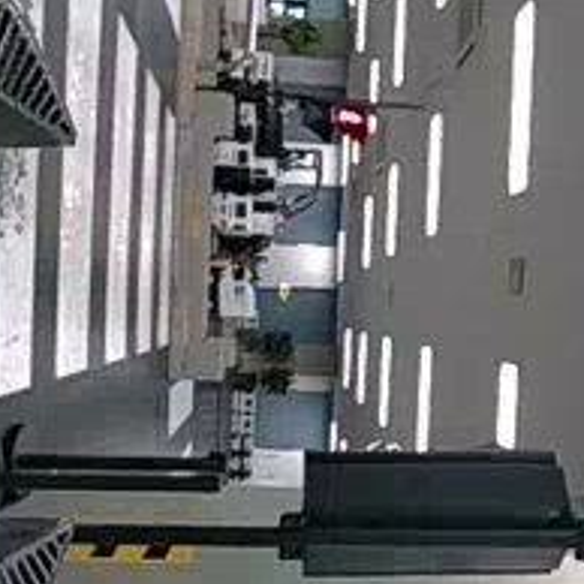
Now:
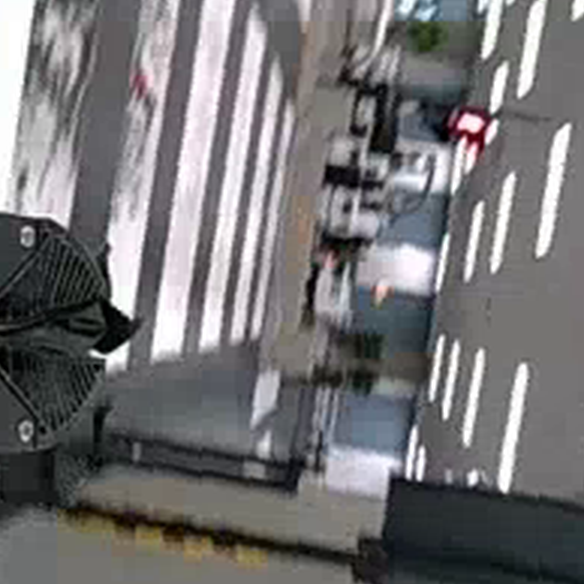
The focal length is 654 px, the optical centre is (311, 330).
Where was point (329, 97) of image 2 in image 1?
[210, 100]
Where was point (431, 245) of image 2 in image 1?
[329, 240]
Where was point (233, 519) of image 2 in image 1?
[160, 522]
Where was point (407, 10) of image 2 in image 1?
[279, 9]
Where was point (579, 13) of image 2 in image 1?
[441, 3]
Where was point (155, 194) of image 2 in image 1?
[40, 213]
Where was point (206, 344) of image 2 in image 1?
[112, 357]
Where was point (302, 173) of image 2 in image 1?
[191, 179]
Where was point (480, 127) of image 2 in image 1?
[360, 122]
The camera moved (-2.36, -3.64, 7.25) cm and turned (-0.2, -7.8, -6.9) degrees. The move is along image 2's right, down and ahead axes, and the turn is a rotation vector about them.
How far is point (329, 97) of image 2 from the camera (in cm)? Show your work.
In image 1: (210, 100)
Lens distortion: small
With the camera's turn undone = (210, 100) rotated by (0.2, 7.8, 6.9) degrees = (328, 94)
Parallax in y = 94 − 97 = -3 px, too small to triangulate
Estimated depth ≈ 652.5 cm
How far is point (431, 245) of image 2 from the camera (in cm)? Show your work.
In image 1: (329, 240)
Lens distortion: small
With the camera's turn undone = (329, 240) rotated by (0.2, 7.8, 6.9) degrees = (430, 245)
Parallax in x = 430 − 431 = -1 px, too small to triangulate
Estimated depth ≈ 1037.1 cm
